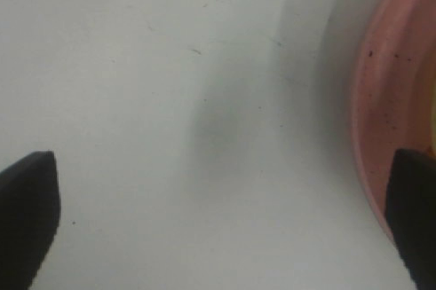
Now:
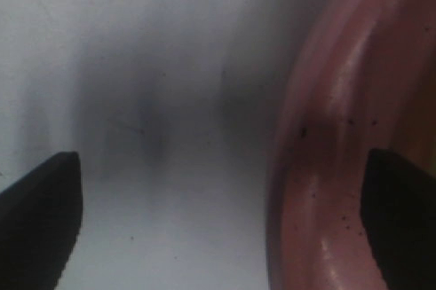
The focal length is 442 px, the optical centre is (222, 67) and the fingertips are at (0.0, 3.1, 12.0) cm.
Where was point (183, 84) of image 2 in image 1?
[307, 20]
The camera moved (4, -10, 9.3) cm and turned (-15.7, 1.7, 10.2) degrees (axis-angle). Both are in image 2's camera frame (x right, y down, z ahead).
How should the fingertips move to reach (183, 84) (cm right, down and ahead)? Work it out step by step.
Same point in image 1: (307, 20)
Lens distortion: small
Without the rotation = (307, 20) rotated by (15.7, -1.7, -10.2) degrees = (278, -123)
Shift in y = -123 − 84 = -207 px
Pixels from centre = -123 − 67 = -190 px
Depth = (focal length × move down − pixels from centre × move ahead) ÷ shift = (442 × (-10) − (-190) × 9.3) ÷ (-207) = (-4420 − (-1767)) ÷ (-207) = -2653 ÷ (-207) = 12.8 cm
Right of the camera = (x − centre x) × depth ÷ focal length = (183 − 222) × 12.8 ÷ 442 = -1.1 cm
Down from the camera = (y − centre y) × depth ÷ focal length = (84 − 67) × 12.8 ÷ 442 = 0.5 cm
From the fingertips = (right, down, depth) − fingertips = (-1.1, 0.5, 12.8) − (0.0, 3.1, 12.0) = (-1.1, -2.6, 0.8) cm
Would the fingertips close on that exact spot? no
